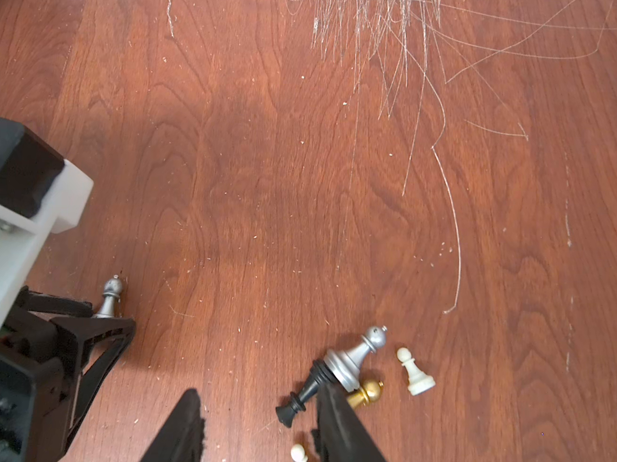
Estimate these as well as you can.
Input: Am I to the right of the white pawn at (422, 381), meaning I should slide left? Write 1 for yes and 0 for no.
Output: 0
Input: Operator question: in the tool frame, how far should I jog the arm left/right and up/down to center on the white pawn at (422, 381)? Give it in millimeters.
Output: right: 92 mm; down: 71 mm
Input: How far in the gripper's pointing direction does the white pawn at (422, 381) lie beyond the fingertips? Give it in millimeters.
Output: 67 mm
